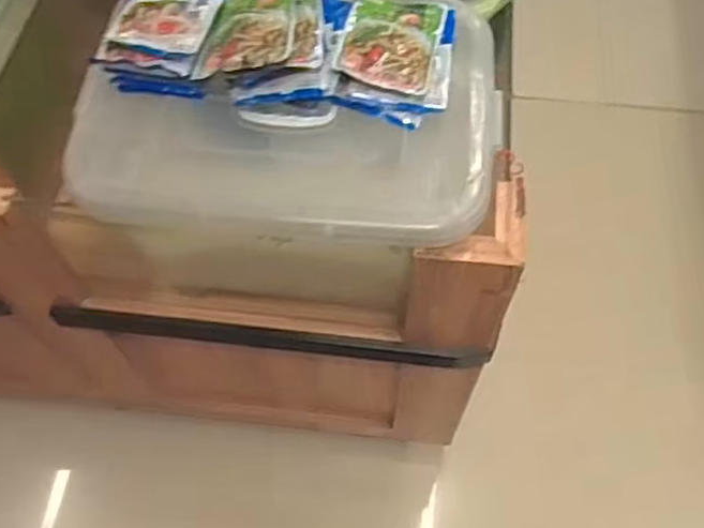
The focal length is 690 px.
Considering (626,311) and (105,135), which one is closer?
(105,135)

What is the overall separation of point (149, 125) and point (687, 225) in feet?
5.029

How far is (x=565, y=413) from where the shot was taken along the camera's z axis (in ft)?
6.117

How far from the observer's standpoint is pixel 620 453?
181.7cm

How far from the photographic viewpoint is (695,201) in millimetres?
1797

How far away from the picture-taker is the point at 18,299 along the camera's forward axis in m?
0.981

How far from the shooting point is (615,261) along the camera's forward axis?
1784 millimetres

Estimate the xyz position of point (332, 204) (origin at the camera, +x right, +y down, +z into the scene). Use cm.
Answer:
(-2.1, -6.6, 75.7)

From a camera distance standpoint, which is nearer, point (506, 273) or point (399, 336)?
point (506, 273)

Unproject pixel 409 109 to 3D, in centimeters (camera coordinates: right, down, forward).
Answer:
(6.4, -17.1, 76.3)

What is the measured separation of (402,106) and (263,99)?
0.504 feet

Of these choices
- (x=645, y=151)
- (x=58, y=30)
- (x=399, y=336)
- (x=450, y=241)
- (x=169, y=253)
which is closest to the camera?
(x=450, y=241)

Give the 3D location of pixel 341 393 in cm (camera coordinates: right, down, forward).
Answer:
(-1.8, 22.0, 116.6)

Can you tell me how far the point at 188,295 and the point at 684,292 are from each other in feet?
4.453

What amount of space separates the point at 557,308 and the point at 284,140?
1.281 metres

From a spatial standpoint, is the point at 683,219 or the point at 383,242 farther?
the point at 683,219

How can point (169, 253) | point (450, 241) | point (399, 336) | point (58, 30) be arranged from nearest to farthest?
point (450, 241) < point (169, 253) < point (399, 336) < point (58, 30)

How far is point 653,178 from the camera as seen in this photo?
5.831 feet

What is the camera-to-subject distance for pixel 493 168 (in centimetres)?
76.3

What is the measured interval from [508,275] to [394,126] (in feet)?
0.683

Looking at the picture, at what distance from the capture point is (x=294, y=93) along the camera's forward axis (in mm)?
744

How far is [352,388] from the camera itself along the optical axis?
46.14 inches

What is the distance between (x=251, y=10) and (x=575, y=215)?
4.111 ft
